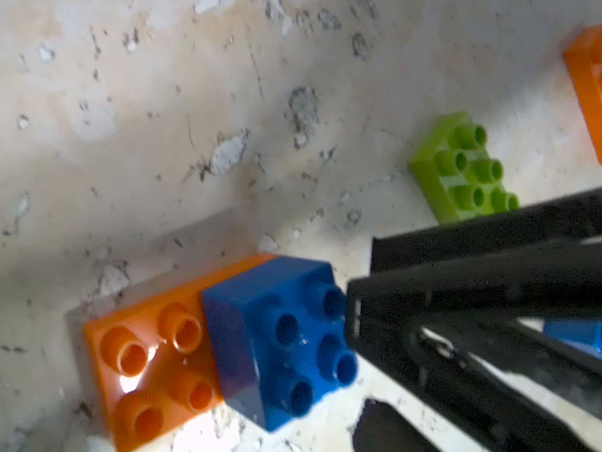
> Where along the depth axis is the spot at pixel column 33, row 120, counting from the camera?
10.3 cm
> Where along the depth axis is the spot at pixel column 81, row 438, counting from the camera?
11.6 cm
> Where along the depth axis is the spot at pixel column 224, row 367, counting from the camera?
12.5 cm
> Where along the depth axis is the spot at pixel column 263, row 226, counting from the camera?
15.4 cm
